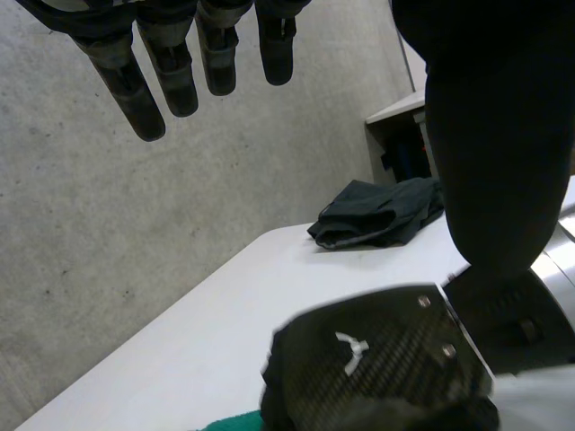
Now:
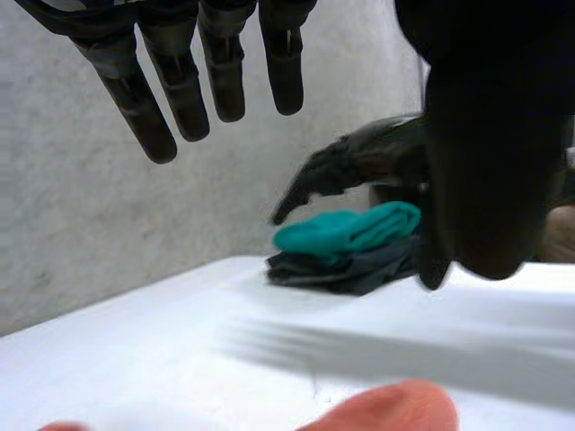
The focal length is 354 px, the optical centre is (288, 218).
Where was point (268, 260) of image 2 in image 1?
[310, 229]
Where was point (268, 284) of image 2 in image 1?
[318, 250]
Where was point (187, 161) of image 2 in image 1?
[207, 156]
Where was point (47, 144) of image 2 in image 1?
[93, 179]
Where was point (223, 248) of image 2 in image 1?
[257, 225]
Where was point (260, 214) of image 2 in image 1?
[279, 185]
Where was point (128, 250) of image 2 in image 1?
[184, 251]
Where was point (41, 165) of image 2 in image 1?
[95, 199]
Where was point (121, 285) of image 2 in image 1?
[187, 282]
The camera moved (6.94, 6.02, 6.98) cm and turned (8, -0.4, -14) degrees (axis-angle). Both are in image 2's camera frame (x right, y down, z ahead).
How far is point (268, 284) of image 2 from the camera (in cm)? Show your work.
Same point in image 1: (318, 250)
Lens distortion: small
Without the rotation = (318, 250) rotated by (-8, 0.4, 14) degrees = (306, 307)
Shift in x = 306 - 268 = 38 px
Pixels from centre = 306 - 288 = 18 px
Depth = (focal length * move right - pixels from centre * move ahead) / shift = (354 * 6.94 - 18 * 6.98) / 38 = (2456.76 - 125.64) / 38 = 2331.12 / 38 = 61.3 cm
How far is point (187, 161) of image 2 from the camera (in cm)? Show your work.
Same point in image 1: (207, 156)
Lens distortion: small
Without the rotation = (207, 156) rotated by (-8, 0.4, 14) degrees = (222, 189)
Shift in x = 222 - 187 = 35 px
Pixels from centre = 222 - 288 = -66 px
Depth = (focal length * move right - pixels from centre * move ahead) / shift = (354 * 6.94 - (-66) * 6.98) / 35 = (2456.76 - (-460.68)) / 35 = 2917.44 / 35 = 83.4 cm
